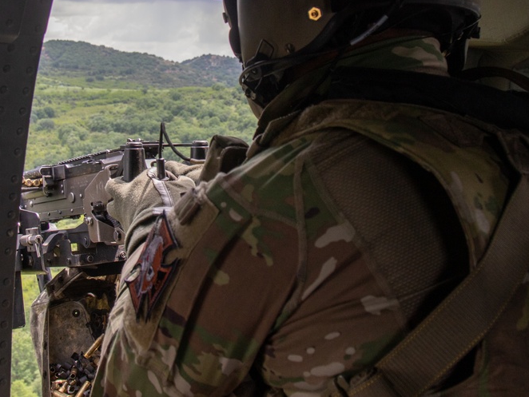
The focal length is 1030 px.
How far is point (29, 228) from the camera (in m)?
2.264
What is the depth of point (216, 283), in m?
1.139
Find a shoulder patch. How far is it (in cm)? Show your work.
Pixel: (152, 269)
Edge pixels: (137, 319), (166, 216)
Apparent size = sqrt((166 - 137)**2 + (319 - 216)**2) = 107 px
Real size ~ 12.4 cm
Distance from the camera = focal length * real size / apparent size = 1030 * 12.4 / 107 = 119.4 cm
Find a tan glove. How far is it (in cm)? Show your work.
Pixel: (145, 195)
Edge pixels: (106, 207), (193, 181)
Apparent size = sqrt((193 - 106)**2 + (207 - 181)**2) = 91 px
Real size ~ 13.8 cm
Distance from the camera = focal length * real size / apparent size = 1030 * 13.8 / 91 = 156.2 cm
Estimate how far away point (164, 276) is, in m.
1.170
